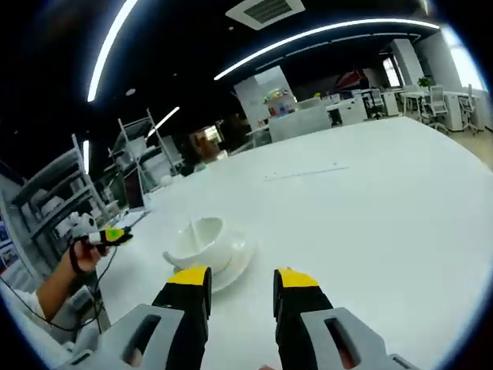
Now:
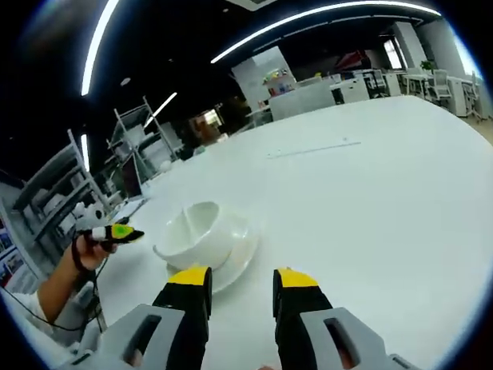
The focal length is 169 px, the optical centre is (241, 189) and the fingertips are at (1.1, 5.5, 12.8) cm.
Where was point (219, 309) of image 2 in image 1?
[217, 308]
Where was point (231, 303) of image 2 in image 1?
[227, 303]
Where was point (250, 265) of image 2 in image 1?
[244, 272]
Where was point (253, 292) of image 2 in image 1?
[247, 295]
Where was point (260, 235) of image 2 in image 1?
[257, 248]
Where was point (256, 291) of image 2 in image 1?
[249, 294]
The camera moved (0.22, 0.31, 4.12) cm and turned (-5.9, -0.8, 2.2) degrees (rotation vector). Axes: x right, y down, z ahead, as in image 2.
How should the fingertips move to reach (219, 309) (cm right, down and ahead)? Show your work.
In image 1: (217, 308)
Lens distortion: too large to triangulate
Depth: about 15.6 cm
Right of the camera: about -2.6 cm
Down from the camera: about 13.6 cm
Offset = (right, down, depth) - fingertips = (-2.6, 13.6, 15.6) - (1.1, 5.5, 12.8) = (-3.7, 8.1, 2.8) cm
Between the fingers? no
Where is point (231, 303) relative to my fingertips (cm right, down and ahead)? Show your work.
In image 1: (227, 303)
Lens distortion: too large to triangulate
Depth: about 15.9 cm
Right of the camera: about -1.2 cm
Down from the camera: about 12.7 cm
Offset = (right, down, depth) - fingertips = (-1.2, 12.7, 15.9) - (1.1, 5.5, 12.8) = (-2.3, 7.2, 3.1) cm
Between the fingers? no
